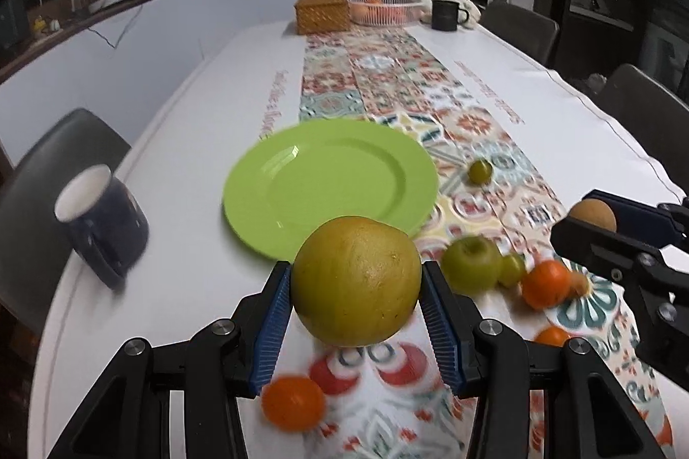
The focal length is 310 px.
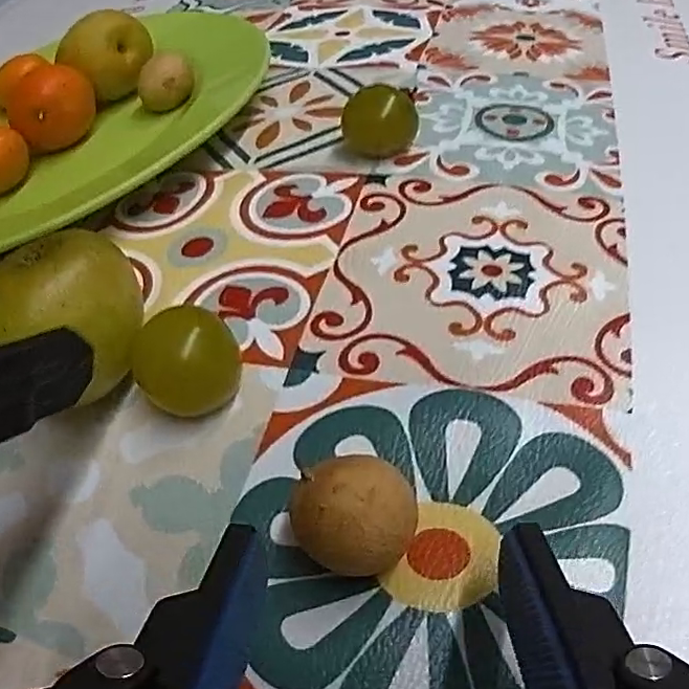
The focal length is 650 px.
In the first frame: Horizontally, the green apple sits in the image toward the right.
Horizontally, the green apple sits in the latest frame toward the left.
